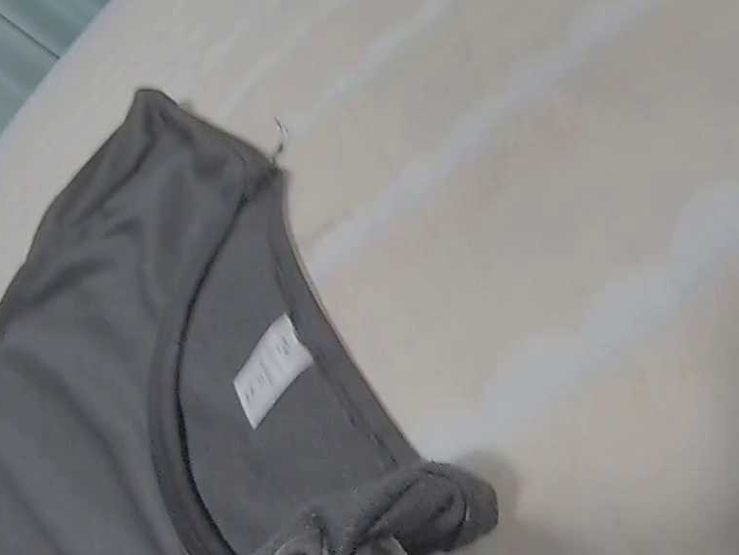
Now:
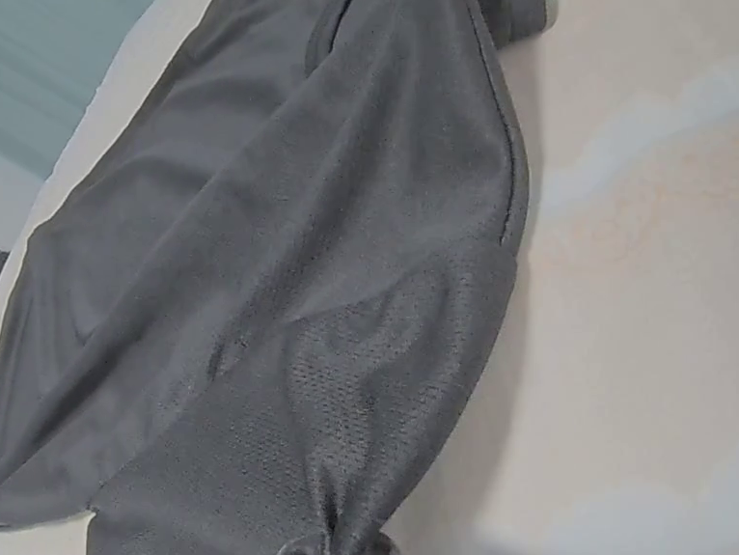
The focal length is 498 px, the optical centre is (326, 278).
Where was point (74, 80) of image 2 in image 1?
out of view
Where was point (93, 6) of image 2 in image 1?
out of view
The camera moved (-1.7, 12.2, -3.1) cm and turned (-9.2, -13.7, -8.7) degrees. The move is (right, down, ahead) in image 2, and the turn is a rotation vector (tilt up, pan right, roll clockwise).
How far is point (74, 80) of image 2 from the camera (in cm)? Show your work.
In image 1: out of view, so can't triangulate
Depth by eye ~ 190.9 cm
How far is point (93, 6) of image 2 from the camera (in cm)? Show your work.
In image 1: out of view, so can't triangulate
Depth by eye ~ 160.9 cm
